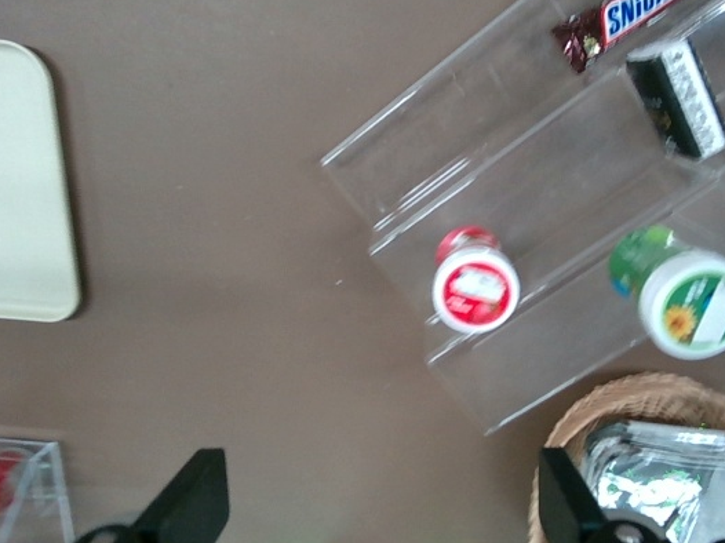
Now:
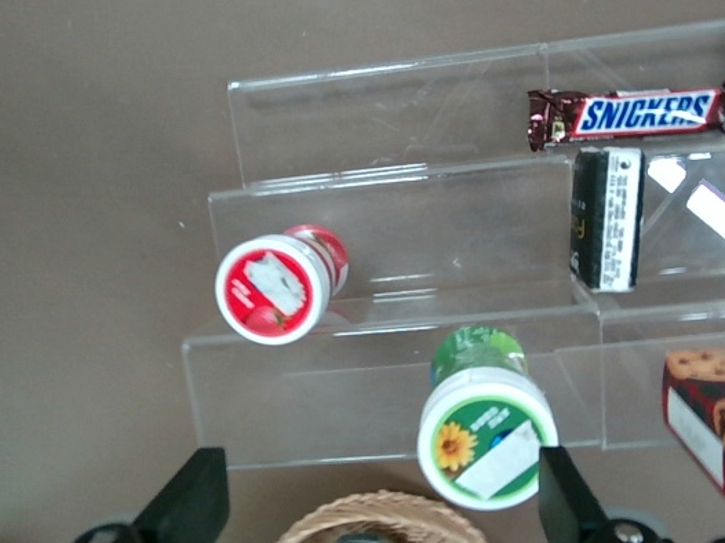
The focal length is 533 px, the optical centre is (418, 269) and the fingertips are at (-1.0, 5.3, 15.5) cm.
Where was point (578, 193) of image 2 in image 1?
[646, 94]
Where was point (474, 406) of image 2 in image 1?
[680, 289]
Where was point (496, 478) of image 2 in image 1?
[719, 326]
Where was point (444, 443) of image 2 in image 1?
[672, 323]
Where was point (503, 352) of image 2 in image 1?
[665, 241]
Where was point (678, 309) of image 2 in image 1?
out of view
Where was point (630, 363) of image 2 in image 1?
out of view
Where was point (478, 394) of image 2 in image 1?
[680, 280]
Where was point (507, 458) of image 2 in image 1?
[720, 309]
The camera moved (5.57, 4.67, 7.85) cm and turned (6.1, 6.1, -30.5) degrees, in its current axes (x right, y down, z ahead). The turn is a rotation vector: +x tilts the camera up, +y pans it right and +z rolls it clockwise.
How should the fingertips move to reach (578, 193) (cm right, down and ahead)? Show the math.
In image 1: (646, 94)
Lens distortion: small
Corrected for the turn = (646, 94) rotated by (-6.1, -6.1, 30.5) degrees = (620, 274)
Disparity in y = 274 - 193 = 81 px
Pixels from centre = 274 - 269 = 5 px
Depth = (focal length * move down - pixels from centre * move ahead) / disparity = (533 * 4.67 - 5 * 7.85) / 81 = (2489.11 - 39.25) / 81 = 2449.86 / 81 = 30.2 cm
Right of the camera = (x - centre x) * depth / focal length = (578 - 418) * 30.2 / 533 = 9.1 cm
Down from the camera = (y - centre y) * depth / focal length = (193 - 269) * 30.2 / 533 = -4.3 cm
From the fingertips = (right, down, depth) - fingertips = (9.1, -4.3, 30.2) - (-1.0, 5.3, 15.5) = (10.1, -9.6, 14.7) cm
If I closed now, would that point be between the fingertips? no
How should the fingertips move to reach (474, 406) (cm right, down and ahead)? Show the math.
In image 1: (680, 289)
Lens distortion: small
Corrected for the turn = (680, 289) rotated by (-6.1, -6.1, 30.5) degrees = (561, 455)
Disparity in x = 561 - 474 = 87 px
Pixels from centre = 561 - 418 = 143 px
Depth = (focal length * move right - pixels from centre * move ahead) / disparity = (533 * 5.57 - 143 * 7.85) / 87 = (2968.81 - 1122.55) / 87 = 1846.26 / 87 = 21.2 cm
Right of the camera = (x - centre x) * depth / focal length = (474 - 418) * 21.2 / 533 = 2.2 cm
Down from the camera = (y - centre y) * depth / focal length = (406 - 269) * 21.2 / 533 = 5.4 cm
From the fingertips = (right, down, depth) - fingertips = (2.2, 5.4, 21.2) - (-1.0, 5.3, 15.5) = (3.2, 0.1, 5.7) cm
If I closed now, would that point be between the fingertips? no
